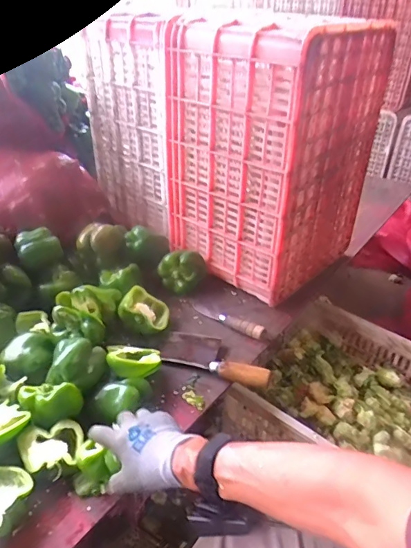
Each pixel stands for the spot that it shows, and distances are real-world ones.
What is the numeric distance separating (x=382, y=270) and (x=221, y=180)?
0.860 meters

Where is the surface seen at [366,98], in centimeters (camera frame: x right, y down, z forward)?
(33.9, -37.0, 90.7)

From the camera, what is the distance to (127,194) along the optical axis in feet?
3.597

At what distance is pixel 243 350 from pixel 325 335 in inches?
11.93

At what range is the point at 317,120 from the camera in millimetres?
772

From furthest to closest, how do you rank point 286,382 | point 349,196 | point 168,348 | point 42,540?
point 349,196
point 286,382
point 168,348
point 42,540

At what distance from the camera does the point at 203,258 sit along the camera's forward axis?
3.089ft

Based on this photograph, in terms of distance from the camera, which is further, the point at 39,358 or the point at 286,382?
the point at 286,382

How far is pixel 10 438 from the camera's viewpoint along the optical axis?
0.558 meters

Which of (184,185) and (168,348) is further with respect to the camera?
(184,185)

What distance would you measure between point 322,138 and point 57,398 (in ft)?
2.077

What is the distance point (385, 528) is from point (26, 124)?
42.01 inches

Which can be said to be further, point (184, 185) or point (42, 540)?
point (184, 185)

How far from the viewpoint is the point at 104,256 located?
89.8 centimetres

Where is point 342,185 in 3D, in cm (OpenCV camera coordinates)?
(29.8, -19.3, 93.5)

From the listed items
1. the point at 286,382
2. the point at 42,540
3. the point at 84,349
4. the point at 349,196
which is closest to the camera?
the point at 42,540

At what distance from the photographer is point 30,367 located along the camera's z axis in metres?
0.679

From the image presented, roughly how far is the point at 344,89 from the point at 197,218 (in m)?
0.381

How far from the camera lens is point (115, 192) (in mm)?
1131

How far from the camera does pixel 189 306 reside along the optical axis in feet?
2.910

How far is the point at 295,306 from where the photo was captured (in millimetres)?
1029

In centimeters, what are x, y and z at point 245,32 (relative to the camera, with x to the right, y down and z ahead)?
(6.9, -41.2, 73.5)

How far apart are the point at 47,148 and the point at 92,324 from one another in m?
0.581
